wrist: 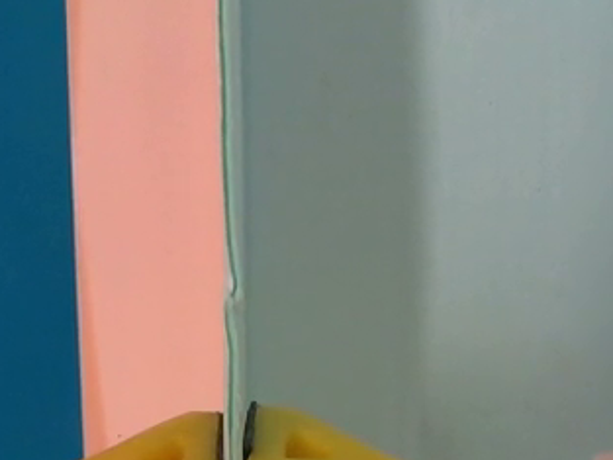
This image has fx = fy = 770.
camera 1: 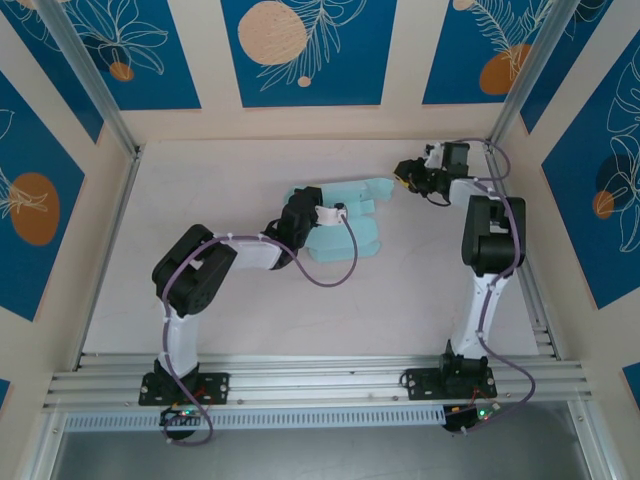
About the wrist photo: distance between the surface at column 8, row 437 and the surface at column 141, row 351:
8.3 cm
